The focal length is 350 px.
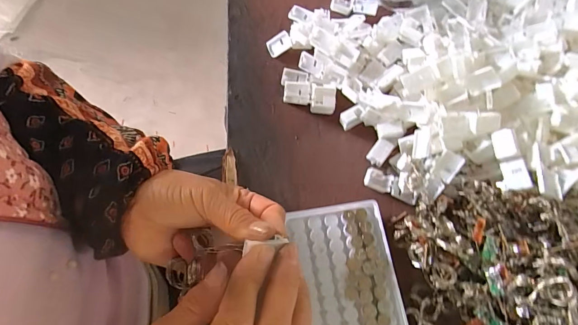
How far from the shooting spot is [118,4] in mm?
1299

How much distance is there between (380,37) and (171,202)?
0.282 metres

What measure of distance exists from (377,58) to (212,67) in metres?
0.998

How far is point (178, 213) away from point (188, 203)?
0.033 feet

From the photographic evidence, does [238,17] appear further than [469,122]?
Yes

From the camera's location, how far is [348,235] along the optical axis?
1.065ft

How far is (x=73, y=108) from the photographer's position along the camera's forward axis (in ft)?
0.947

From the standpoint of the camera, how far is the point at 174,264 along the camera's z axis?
0.818 feet

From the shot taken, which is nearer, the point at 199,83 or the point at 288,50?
the point at 288,50

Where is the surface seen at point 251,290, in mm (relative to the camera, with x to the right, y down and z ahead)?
(-21, 71, 193)

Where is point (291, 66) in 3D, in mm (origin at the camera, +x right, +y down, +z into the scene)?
(2, -107, 392)

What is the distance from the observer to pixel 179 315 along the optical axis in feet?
0.656

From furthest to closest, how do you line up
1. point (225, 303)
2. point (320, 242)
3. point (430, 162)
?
point (430, 162)
point (320, 242)
point (225, 303)

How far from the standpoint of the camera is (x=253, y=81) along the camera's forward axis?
1.284ft

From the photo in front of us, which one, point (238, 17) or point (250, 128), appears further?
point (238, 17)

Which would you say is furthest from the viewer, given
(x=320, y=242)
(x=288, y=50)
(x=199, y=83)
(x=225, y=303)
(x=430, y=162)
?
(x=199, y=83)

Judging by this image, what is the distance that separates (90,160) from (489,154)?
342 mm

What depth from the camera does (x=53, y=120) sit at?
0.907 feet

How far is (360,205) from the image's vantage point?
1.093 feet

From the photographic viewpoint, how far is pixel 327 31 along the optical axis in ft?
1.262

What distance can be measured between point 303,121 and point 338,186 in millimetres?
80

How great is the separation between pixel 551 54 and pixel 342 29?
21.1 centimetres

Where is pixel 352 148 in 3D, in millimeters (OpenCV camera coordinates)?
(68, -15, 376)
